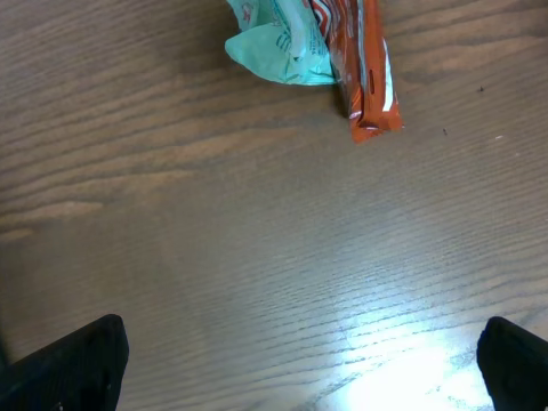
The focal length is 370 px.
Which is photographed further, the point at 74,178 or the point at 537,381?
the point at 74,178

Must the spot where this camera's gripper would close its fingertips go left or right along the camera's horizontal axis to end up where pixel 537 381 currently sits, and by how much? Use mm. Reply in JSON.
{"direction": "right", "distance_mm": 47}

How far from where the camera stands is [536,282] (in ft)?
0.830

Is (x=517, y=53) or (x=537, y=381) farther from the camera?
(x=517, y=53)

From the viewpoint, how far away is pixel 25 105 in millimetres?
289

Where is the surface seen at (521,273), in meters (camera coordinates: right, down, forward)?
(0.178, 0.049, 0.254)

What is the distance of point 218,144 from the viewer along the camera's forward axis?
0.274 meters

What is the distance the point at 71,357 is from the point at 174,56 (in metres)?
0.241

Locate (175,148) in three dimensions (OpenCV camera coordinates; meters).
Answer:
(-0.072, -0.042, 0.278)

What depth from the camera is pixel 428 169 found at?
0.844 ft

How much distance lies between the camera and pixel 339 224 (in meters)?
0.267

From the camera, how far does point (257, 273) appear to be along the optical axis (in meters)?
0.276

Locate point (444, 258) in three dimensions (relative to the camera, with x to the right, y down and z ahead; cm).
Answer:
(12.4, 3.8, 26.0)

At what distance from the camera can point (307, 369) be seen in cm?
27.7

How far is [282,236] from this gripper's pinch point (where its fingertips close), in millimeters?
178

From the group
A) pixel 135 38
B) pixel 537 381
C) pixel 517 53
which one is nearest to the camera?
pixel 537 381

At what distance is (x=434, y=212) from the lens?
25.9cm

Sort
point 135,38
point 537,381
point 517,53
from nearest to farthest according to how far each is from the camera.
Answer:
1. point 537,381
2. point 517,53
3. point 135,38

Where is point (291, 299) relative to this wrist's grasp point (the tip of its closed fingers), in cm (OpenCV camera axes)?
(0.8, 3.6, 18.0)

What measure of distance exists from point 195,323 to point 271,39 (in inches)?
8.15

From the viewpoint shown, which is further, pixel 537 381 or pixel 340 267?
pixel 340 267

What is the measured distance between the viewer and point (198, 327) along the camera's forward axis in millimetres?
284

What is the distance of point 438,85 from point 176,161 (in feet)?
0.644

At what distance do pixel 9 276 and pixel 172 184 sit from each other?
0.491 ft

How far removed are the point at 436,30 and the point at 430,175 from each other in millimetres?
101

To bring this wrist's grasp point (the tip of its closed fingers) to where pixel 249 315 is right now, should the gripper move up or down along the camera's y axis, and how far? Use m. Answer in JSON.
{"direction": "down", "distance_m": 0.049}
